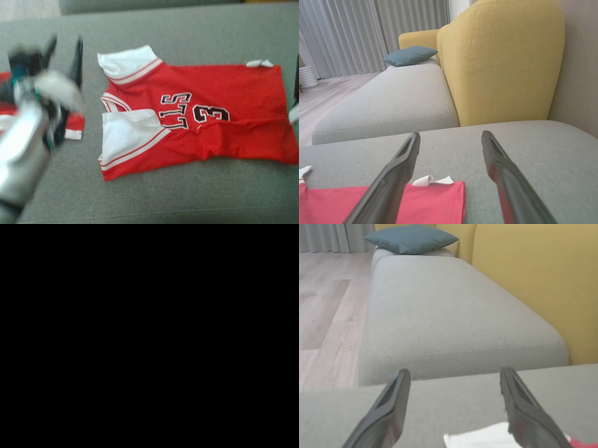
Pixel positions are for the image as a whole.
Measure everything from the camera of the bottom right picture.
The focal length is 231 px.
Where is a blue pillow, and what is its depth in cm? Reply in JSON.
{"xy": [410, 238], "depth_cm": 145.0}
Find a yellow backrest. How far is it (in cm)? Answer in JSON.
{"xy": [594, 270], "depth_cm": 58.7}
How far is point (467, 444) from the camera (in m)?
0.262
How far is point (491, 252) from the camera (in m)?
1.177
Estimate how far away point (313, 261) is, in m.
2.594
